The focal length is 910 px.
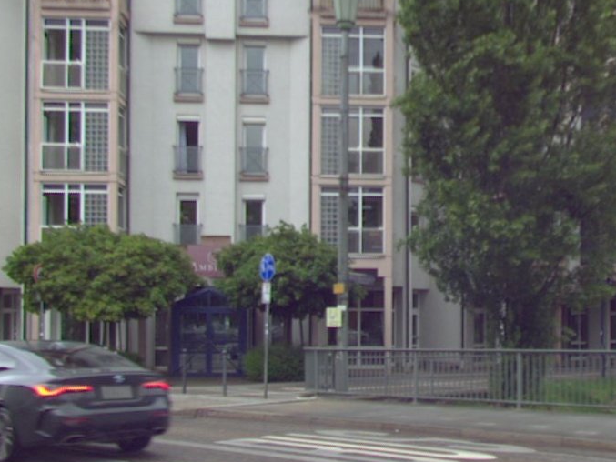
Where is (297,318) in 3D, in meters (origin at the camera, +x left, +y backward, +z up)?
(0.30, -27.91, -2.62)

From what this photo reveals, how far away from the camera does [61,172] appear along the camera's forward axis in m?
32.5

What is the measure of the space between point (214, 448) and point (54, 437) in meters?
2.45

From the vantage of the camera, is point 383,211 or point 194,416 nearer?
point 194,416

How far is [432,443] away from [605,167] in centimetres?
1079

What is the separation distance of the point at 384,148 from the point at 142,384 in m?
23.5

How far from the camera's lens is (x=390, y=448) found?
1136 centimetres

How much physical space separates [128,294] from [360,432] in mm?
15335

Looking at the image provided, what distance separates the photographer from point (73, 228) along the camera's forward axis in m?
32.3

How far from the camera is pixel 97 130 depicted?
32744mm

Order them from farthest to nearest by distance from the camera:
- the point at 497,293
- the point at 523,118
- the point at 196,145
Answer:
1. the point at 196,145
2. the point at 497,293
3. the point at 523,118

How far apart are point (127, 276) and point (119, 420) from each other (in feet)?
61.0

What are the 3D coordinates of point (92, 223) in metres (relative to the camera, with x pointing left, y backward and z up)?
(7.33, -32.56, 0.21)

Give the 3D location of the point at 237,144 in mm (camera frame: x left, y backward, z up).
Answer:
(2489, -33891, 3023)

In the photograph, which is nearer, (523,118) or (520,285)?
(523,118)

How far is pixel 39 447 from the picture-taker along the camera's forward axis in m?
9.95

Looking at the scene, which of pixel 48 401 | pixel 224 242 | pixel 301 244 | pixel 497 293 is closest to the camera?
pixel 48 401

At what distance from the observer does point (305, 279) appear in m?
26.4

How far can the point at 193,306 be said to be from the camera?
33249 millimetres

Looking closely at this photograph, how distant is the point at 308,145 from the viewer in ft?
110

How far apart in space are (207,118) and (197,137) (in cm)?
79

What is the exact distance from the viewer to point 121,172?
3319 cm

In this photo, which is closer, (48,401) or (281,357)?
(48,401)
